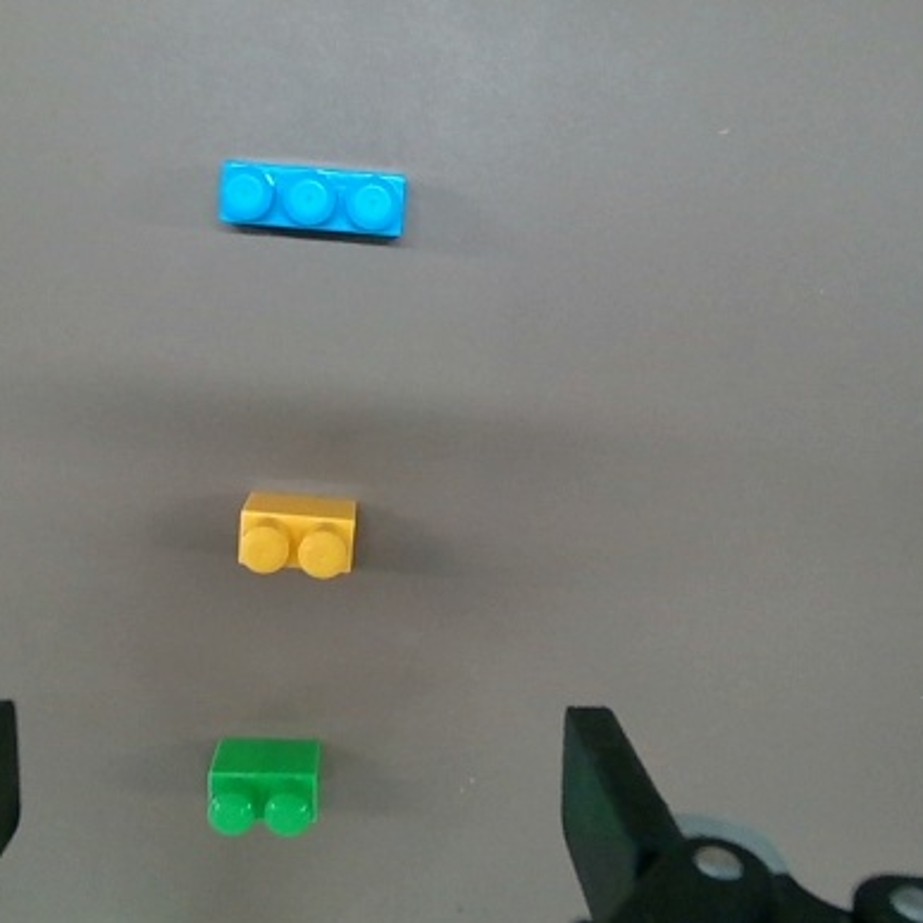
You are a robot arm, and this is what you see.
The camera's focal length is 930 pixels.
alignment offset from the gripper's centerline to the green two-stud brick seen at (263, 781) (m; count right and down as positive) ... -0.043, 0.208
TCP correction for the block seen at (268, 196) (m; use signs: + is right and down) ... -0.033, -0.125
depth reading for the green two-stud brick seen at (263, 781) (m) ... 0.540
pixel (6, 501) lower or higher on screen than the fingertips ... higher
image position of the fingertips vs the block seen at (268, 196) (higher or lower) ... lower
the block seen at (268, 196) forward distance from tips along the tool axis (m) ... 0.311
